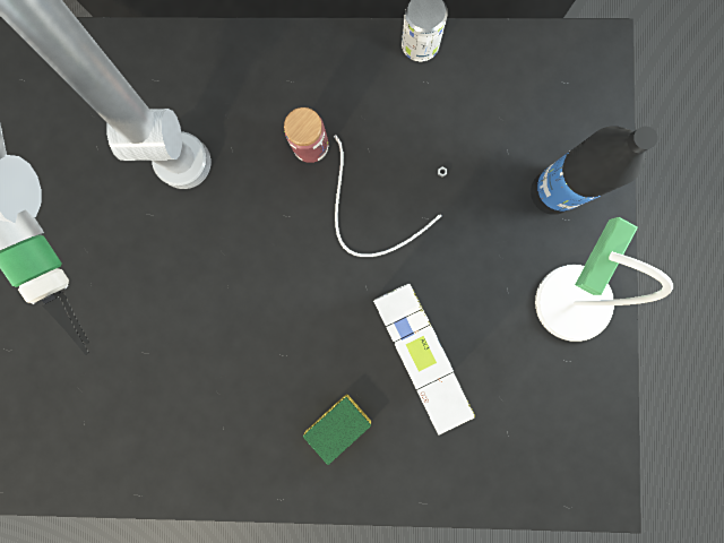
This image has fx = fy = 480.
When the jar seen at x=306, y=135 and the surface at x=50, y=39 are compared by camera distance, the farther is the jar seen at x=306, y=135.
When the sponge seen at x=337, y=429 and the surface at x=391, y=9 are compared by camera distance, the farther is the surface at x=391, y=9.
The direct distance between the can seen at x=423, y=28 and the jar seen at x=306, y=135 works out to 276 mm.
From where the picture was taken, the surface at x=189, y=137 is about 904 mm away.
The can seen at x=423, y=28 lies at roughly 828 mm from the camera.
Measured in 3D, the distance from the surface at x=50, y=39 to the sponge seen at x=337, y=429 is 711 mm.
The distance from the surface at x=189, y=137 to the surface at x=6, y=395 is 610 mm.
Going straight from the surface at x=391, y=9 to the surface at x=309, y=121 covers 665 mm.
